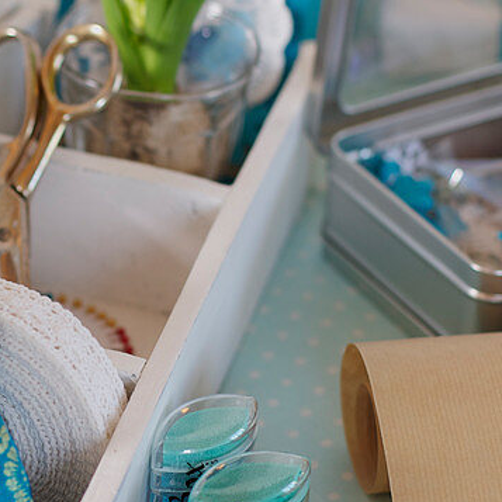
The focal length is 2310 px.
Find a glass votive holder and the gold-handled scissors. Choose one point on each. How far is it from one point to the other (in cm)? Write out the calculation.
Glass votive holder: pixel (169, 116), depth ≈ 91.9 cm
Gold-handled scissors: pixel (30, 132), depth ≈ 89.3 cm
Difference in the image plane ≈ 5.6 cm
Depth difference = 91.9 − 89.3 = 2.6 cm
Straight-line distance = √(difference in the image plane² + depth difference²) = √(5.6² + 2.6²) = 6.2 cm
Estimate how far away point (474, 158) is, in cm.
98.9
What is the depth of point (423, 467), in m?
0.811
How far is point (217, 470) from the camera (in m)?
0.786
